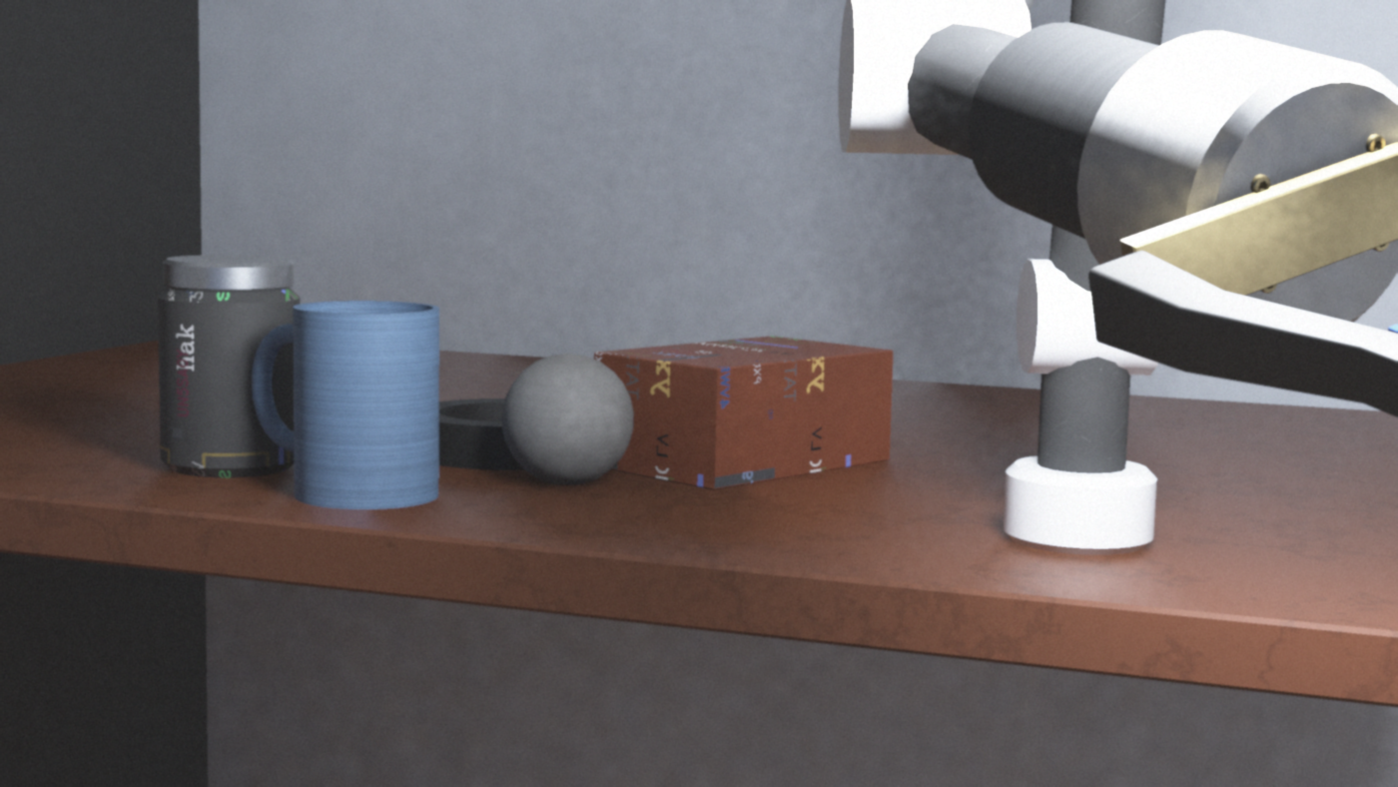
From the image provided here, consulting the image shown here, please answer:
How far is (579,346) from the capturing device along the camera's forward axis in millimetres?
1588

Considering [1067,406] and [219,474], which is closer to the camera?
[1067,406]

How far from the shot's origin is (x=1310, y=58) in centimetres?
46.9

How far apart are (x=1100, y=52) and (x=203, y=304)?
589mm

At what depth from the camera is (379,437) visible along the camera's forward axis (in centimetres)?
93.6

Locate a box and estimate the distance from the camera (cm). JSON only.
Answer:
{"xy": [753, 408], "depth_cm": 102.3}

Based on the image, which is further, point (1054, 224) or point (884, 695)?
point (884, 695)

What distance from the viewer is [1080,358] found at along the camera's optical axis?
872 mm

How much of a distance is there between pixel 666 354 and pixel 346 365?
199mm

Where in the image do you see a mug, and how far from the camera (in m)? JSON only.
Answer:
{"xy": [357, 402], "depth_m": 0.932}

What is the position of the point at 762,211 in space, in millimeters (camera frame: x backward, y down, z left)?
(-1522, -142, -49)

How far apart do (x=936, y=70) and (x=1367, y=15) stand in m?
0.87

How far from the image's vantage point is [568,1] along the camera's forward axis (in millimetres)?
1555

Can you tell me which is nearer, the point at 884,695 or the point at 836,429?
the point at 836,429

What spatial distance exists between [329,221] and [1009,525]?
90.6 cm

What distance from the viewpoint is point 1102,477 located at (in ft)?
2.85

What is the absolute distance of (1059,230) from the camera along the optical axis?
2.846 feet

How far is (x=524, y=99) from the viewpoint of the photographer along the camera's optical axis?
157.8 cm

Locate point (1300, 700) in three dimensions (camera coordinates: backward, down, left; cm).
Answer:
(-143.0, 22.5, -44.1)
